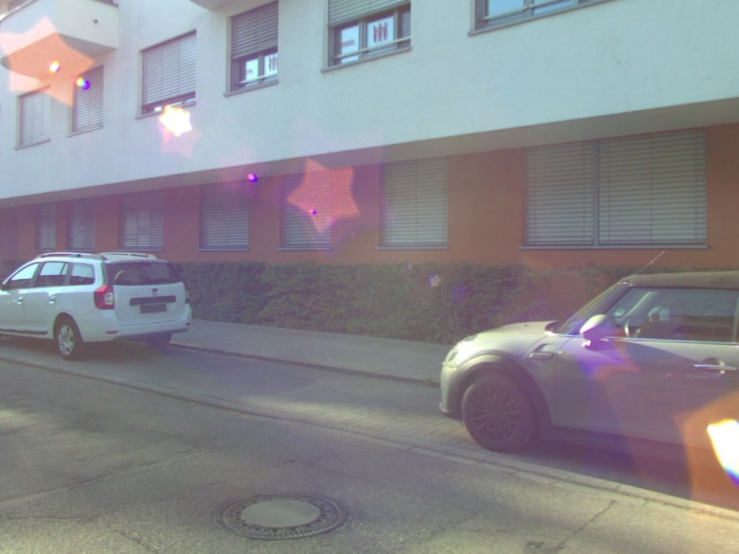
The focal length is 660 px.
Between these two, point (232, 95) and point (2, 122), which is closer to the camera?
point (232, 95)

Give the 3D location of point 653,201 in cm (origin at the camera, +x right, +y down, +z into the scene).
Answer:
(401, -104, 925)

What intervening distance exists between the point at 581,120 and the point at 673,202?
1.67m

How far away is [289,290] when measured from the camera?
42.9 ft

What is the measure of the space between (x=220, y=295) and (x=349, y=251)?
417cm

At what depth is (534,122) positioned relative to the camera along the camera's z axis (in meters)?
9.40

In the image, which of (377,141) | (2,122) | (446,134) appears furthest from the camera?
(2,122)

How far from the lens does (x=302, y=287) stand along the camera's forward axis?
1274 centimetres

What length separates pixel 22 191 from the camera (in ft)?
66.9

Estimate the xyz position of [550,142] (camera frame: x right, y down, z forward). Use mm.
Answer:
(2830, -2043, 10197)

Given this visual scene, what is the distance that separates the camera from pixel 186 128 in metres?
13.8

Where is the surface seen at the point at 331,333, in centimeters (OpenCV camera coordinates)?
(-60, 86, 1043)

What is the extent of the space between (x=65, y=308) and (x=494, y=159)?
6.98m

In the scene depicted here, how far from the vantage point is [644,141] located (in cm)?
924

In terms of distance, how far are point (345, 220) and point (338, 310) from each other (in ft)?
5.88

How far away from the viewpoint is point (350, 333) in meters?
10.4

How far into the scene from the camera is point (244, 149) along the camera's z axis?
41.1 ft

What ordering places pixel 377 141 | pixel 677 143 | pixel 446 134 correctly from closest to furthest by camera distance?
pixel 677 143 → pixel 446 134 → pixel 377 141

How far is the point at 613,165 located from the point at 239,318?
7.39 m

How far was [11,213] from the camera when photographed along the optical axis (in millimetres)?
23612

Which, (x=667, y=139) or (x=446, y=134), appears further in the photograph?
(x=446, y=134)

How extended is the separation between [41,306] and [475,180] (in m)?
7.11
